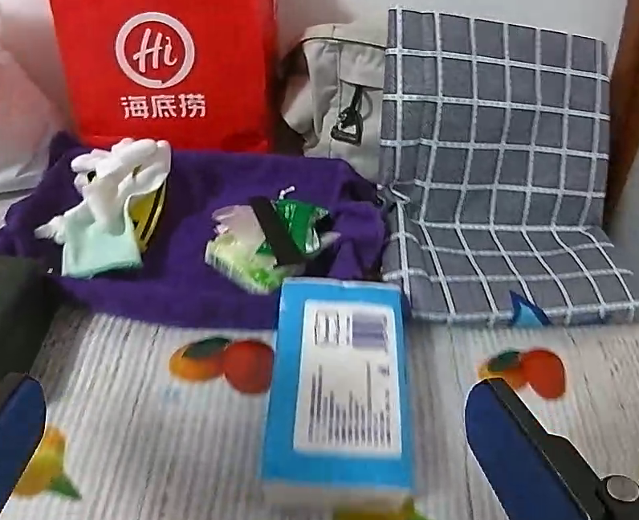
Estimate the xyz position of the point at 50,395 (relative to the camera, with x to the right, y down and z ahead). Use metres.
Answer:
(-0.209, 0.110, 0.340)

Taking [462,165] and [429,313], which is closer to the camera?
[429,313]

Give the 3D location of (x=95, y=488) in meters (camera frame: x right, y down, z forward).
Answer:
(-0.150, 0.161, 0.292)

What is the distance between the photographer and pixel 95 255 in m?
0.405

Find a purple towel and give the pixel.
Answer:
[183,277]

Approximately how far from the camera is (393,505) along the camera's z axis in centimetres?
28.8

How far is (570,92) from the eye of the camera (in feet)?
1.510

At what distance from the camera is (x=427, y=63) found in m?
0.426

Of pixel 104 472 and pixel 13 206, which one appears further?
pixel 13 206

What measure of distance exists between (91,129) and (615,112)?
700 millimetres

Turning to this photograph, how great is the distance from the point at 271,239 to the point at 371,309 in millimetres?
124

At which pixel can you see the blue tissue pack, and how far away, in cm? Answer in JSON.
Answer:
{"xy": [335, 390], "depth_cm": 30.3}

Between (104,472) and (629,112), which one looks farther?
(629,112)

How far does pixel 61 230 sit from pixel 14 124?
0.489 ft

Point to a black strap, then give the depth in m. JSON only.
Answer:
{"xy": [274, 231], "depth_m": 0.443}

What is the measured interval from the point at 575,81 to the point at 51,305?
56.4 centimetres

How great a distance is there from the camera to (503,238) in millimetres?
494

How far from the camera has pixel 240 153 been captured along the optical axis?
53.1cm

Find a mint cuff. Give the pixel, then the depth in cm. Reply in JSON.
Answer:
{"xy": [101, 248], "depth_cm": 41.1}

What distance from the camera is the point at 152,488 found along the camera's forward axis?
0.977 ft

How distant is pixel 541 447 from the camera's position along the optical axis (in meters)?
0.085
